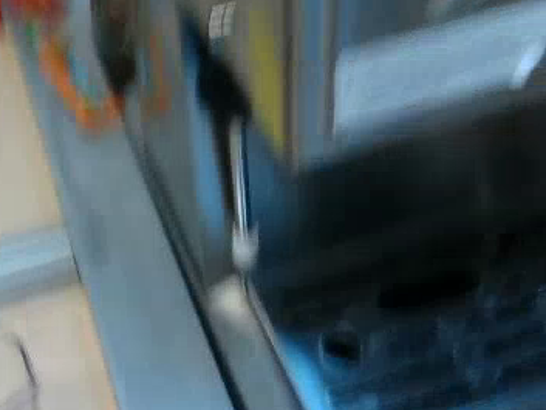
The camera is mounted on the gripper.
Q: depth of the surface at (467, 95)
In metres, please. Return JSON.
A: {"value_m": 0.290}
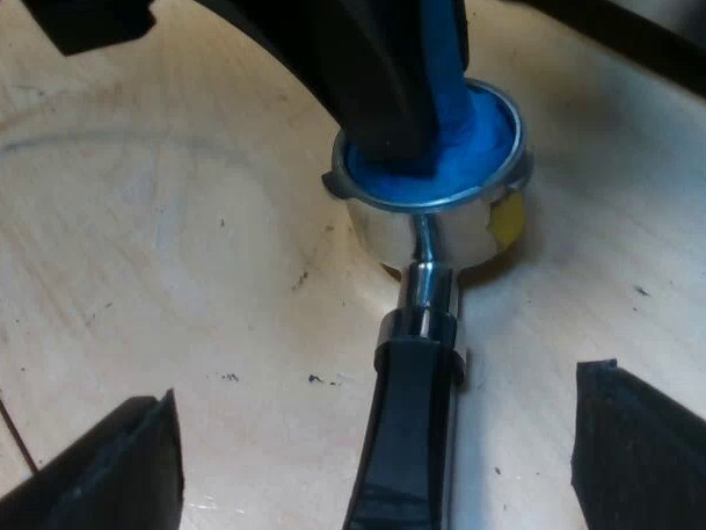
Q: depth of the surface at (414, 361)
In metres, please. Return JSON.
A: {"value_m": 0.192}
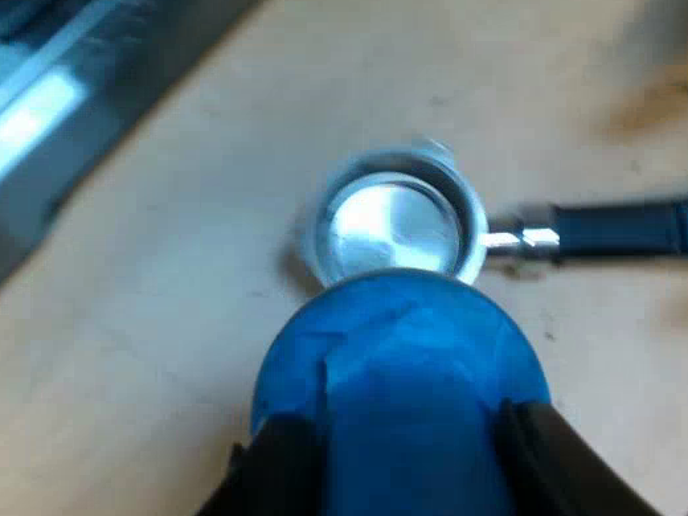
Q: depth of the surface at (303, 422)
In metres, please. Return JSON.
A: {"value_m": 0.114}
